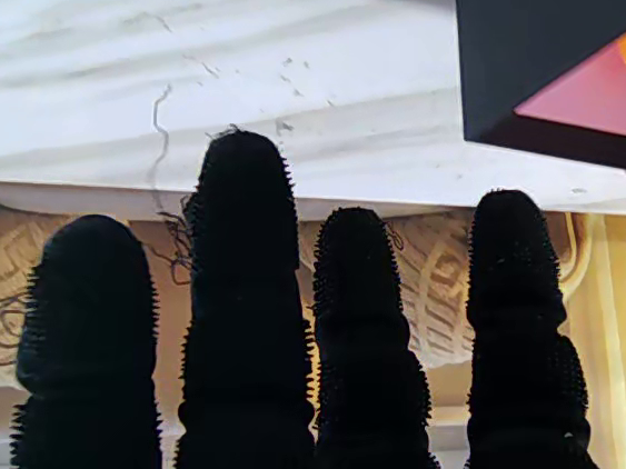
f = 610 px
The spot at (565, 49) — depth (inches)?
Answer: 7.0
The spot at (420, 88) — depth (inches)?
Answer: 13.6
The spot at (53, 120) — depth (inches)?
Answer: 15.4
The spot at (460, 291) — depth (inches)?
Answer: 24.1
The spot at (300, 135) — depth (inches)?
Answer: 16.1
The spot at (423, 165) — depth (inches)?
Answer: 18.0
